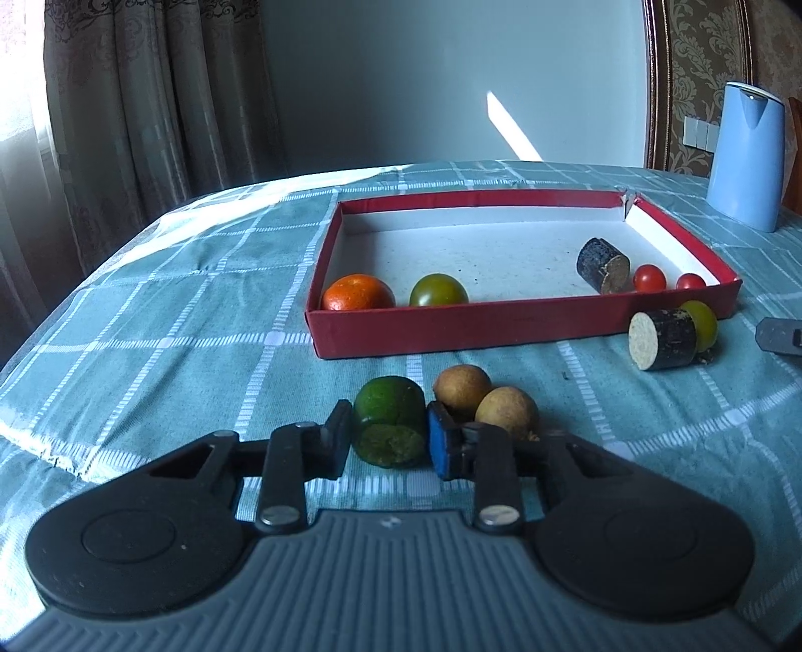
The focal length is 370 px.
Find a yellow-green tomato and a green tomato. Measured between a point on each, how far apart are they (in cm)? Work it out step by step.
Yellow-green tomato: at (704, 324), depth ≈ 16.5 cm
Green tomato: at (439, 291), depth ≈ 20.7 cm
Gap in the image plane ≈ 16.2 cm
Depth gap = 20.7 - 16.5 = 4.2 cm
Straight-line distance = √(gap in the image plane² + depth gap²) = √(16.2² + 4.2²) = 16.7 cm
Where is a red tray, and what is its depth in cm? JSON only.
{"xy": [451, 329], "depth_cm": 19.9}
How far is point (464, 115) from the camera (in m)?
1.020
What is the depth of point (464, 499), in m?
0.136
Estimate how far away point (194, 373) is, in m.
0.210
